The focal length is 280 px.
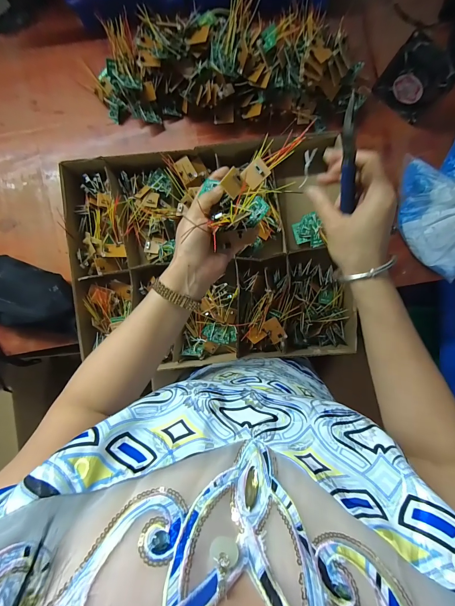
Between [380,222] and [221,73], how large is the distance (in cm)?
48.3

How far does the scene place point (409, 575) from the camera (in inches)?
6.39

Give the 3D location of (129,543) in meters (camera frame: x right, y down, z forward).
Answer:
(-0.056, 0.137, 0.162)

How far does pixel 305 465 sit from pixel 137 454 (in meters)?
0.122

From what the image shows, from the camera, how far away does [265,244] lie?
550 mm

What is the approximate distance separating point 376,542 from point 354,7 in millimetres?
980

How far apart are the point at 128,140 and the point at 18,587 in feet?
2.456

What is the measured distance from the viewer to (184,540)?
16.3cm

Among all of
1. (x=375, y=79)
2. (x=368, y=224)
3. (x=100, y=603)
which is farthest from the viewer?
(x=375, y=79)

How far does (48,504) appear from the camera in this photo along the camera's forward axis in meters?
0.168

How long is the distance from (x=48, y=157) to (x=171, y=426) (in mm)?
735

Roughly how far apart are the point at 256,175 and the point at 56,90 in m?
0.671

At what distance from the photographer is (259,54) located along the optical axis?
1.749 feet

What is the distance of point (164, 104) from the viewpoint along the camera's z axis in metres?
0.628

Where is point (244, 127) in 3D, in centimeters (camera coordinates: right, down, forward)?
(3.9, -39.3, 63.1)

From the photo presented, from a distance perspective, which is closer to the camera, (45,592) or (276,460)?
(45,592)

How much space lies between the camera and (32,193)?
0.670m

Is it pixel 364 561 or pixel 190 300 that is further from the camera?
pixel 190 300

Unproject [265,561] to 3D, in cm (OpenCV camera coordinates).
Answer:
(2.1, 14.7, 16.2)

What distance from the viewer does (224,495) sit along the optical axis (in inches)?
7.35

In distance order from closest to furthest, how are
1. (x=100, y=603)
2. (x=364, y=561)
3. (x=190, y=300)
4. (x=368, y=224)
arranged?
(x=100, y=603)
(x=364, y=561)
(x=368, y=224)
(x=190, y=300)

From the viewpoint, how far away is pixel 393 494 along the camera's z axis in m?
0.195

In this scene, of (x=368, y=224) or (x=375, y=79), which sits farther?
(x=375, y=79)
